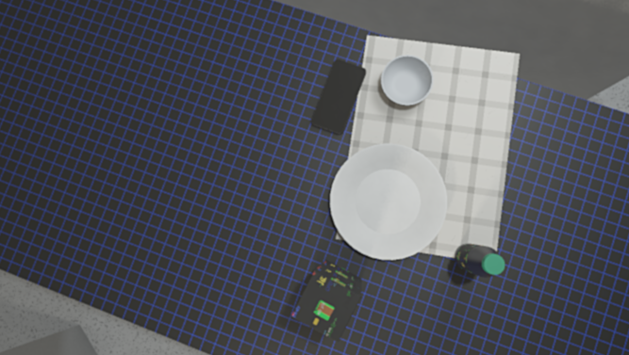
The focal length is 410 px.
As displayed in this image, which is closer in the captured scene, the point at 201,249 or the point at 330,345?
the point at 330,345

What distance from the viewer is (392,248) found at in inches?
29.43

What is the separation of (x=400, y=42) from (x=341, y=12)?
1.999 ft

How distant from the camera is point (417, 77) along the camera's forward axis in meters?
0.790

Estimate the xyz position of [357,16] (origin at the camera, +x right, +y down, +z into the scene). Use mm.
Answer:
(143, -522, 1330)

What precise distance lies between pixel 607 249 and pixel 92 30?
1102 mm

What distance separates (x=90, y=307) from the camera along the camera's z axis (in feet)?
5.750

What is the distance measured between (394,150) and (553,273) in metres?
0.368

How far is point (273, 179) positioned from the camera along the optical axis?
2.643 ft

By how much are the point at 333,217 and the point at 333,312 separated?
22.2cm

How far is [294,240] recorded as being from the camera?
0.786 m

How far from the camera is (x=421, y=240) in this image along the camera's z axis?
740mm

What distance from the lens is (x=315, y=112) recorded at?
2.631ft

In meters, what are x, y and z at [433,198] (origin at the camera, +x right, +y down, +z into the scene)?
(0.222, 0.039, 0.751)

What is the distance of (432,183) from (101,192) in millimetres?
649

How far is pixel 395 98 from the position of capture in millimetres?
781

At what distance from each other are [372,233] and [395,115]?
233 millimetres

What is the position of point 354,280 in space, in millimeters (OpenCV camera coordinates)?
(68, 175, 692)

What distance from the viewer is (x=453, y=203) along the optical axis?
29.85 inches
